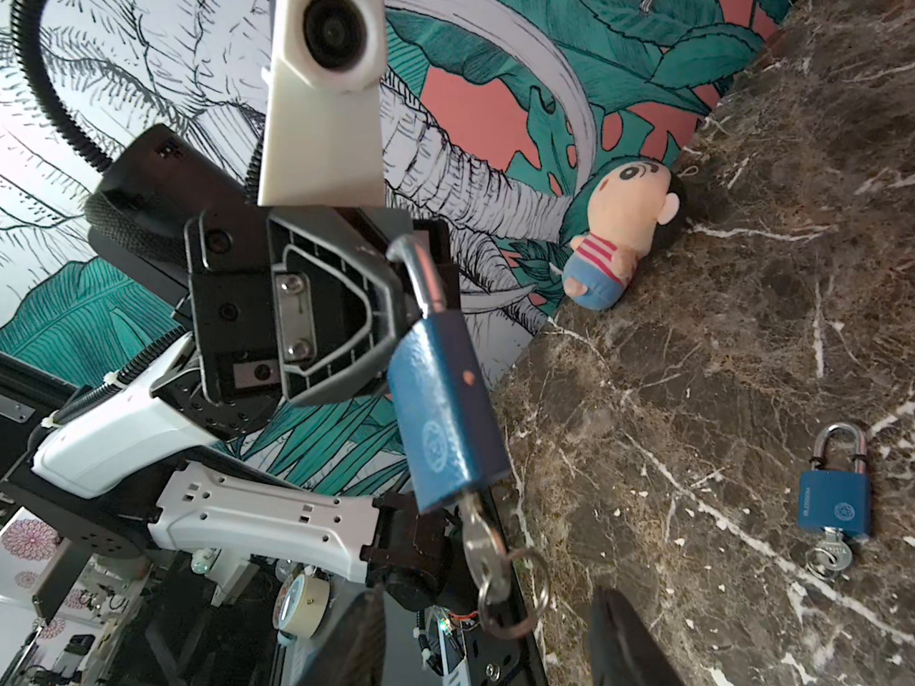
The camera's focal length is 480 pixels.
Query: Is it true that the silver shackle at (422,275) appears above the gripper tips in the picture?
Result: yes
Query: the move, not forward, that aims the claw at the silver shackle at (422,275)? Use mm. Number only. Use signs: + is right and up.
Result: -12, 50
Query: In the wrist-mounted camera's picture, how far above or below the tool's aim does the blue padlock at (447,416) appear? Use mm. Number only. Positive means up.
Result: 31
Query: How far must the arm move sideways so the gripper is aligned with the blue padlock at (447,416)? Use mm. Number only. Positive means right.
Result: -6
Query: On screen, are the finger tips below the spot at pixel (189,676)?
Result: no
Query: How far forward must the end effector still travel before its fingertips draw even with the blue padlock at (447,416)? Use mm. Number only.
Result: 19
